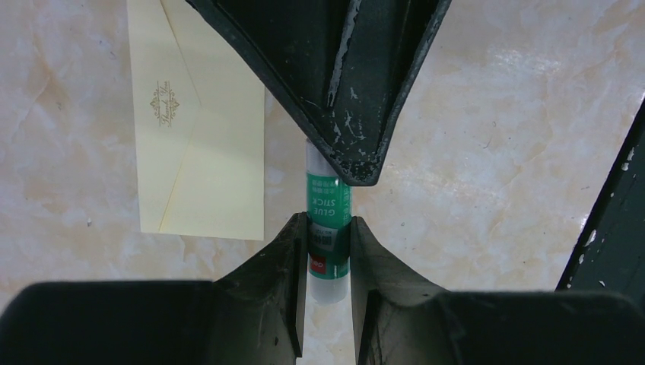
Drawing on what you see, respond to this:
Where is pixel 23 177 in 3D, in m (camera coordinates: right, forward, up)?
(-0.272, 0.290, 0.004)

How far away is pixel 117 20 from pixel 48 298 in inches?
11.77

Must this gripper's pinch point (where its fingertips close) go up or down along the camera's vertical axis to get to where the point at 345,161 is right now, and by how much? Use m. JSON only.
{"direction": "up", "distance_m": 0.026}

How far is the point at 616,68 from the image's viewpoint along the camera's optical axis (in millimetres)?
232

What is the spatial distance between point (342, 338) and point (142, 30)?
30.4 cm

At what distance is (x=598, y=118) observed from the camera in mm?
239

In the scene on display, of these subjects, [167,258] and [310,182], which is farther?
[167,258]

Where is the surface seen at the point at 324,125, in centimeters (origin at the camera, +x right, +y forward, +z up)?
(-0.1, 10.3, 1.8)

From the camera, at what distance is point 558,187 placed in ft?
0.820

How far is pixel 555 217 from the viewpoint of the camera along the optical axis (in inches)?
10.01

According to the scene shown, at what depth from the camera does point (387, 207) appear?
0.869 feet

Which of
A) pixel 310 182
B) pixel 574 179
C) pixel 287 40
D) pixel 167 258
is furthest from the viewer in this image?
pixel 167 258

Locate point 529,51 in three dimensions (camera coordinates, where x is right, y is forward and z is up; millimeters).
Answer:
(145, 235, 95)

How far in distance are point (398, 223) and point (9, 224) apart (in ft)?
1.159

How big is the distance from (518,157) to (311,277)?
0.638 feet

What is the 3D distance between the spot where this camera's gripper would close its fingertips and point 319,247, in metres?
0.015

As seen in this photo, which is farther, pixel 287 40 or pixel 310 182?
pixel 310 182

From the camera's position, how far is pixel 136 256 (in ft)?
0.965

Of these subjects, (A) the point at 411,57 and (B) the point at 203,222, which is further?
(B) the point at 203,222

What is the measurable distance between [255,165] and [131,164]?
0.358ft

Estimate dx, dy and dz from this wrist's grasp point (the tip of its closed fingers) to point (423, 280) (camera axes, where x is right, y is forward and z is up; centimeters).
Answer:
(2.3, -7.0, -0.4)

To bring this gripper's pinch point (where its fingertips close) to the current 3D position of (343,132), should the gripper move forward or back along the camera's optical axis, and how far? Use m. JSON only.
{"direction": "back", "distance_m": 0.043}

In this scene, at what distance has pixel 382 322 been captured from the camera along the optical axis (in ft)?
0.202

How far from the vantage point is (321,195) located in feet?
0.422

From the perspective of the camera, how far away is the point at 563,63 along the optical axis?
0.769 feet

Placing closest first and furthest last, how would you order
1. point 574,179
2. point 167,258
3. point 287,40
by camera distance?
point 287,40 → point 574,179 → point 167,258

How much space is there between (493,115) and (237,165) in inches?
7.97
